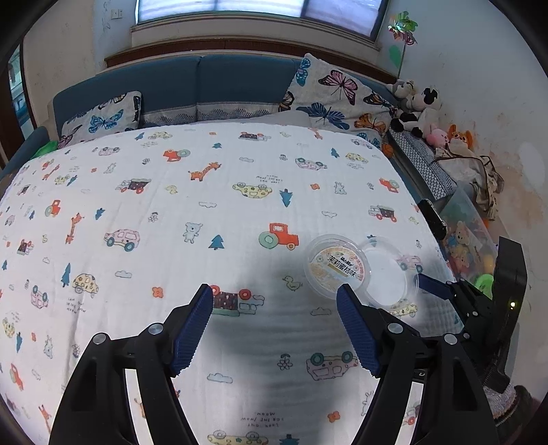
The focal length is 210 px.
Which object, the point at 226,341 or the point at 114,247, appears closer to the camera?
the point at 226,341

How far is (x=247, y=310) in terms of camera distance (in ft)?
0.609

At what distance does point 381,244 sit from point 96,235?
37.2cm

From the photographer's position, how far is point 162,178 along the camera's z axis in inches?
10.23

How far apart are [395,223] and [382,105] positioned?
98.2 cm

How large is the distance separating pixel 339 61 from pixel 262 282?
1.446 meters

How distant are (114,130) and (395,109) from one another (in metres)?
1.491

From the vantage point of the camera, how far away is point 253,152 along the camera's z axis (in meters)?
0.320

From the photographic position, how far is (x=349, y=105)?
85.0 cm

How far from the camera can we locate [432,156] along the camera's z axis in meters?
0.769

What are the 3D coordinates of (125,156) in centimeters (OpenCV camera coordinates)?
(-25.3, -13.1, 27.8)

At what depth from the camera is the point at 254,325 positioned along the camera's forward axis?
178 millimetres

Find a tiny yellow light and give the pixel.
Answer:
(512, 303)

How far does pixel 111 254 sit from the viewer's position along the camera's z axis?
187 millimetres

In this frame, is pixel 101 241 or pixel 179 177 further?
pixel 179 177

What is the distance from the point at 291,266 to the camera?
21.8 cm

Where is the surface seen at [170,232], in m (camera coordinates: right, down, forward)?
(-0.115, 0.000, 0.217)

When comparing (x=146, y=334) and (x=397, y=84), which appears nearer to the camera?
(x=146, y=334)
